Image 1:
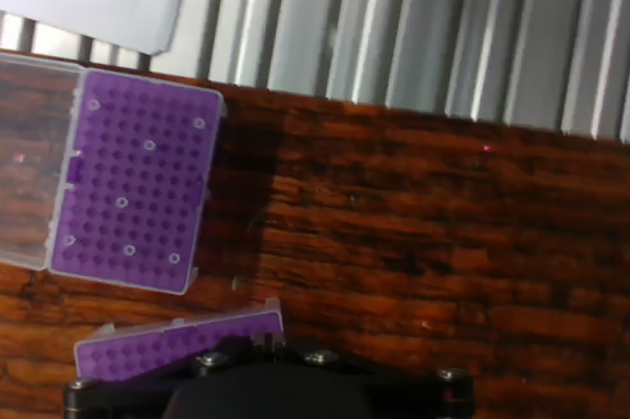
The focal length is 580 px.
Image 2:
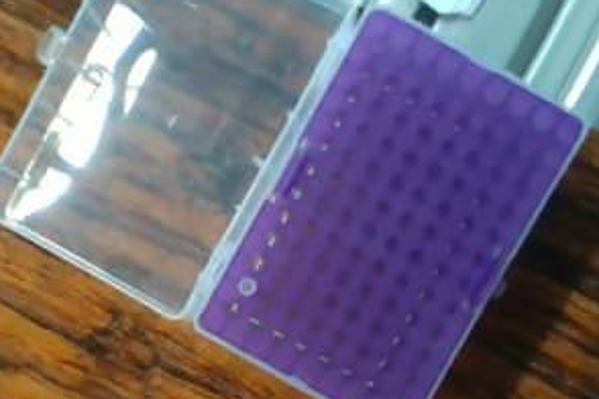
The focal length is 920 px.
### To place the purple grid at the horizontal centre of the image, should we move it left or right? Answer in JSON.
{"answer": "left"}

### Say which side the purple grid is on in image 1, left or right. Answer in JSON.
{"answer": "left"}

